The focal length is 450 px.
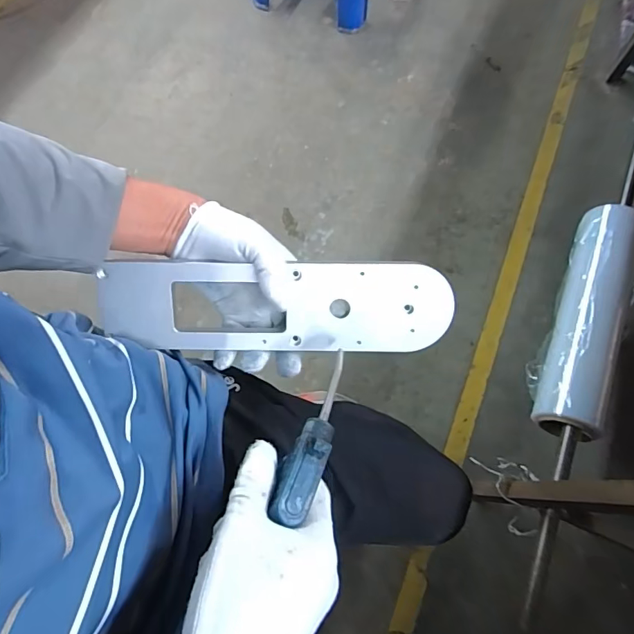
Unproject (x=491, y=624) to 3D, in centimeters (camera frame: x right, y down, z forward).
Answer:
(29.7, 52.5, 78.7)

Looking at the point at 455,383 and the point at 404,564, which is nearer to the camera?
the point at 404,564

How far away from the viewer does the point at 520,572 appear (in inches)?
31.73

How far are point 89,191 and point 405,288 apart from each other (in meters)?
0.27

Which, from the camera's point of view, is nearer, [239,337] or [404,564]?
[239,337]

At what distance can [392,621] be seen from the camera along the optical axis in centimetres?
79.4

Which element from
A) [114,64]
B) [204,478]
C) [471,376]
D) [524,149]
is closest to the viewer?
[204,478]

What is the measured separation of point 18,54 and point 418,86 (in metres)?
1.15

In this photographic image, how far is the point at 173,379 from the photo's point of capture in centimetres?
37.8

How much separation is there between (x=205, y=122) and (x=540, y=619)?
130.1 centimetres

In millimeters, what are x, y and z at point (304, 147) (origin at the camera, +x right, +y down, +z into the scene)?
(-32, -434, 1156)

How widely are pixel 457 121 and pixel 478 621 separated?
1.08 meters

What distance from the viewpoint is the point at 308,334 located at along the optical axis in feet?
1.33

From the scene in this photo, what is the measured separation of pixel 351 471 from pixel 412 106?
1035 millimetres

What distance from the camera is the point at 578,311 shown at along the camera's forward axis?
0.78 m

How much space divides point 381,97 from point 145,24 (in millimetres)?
728

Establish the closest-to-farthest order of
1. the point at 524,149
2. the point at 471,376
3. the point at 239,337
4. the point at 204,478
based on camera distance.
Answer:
1. the point at 204,478
2. the point at 239,337
3. the point at 471,376
4. the point at 524,149

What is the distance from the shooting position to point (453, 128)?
1.15 metres

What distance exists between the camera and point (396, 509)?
44.3cm

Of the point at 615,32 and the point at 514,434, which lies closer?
the point at 514,434

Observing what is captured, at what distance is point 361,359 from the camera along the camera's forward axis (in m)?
0.97

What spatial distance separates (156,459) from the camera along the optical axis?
1.122 ft

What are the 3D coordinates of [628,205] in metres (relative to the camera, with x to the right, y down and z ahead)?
(0.552, -0.199, 0.822)
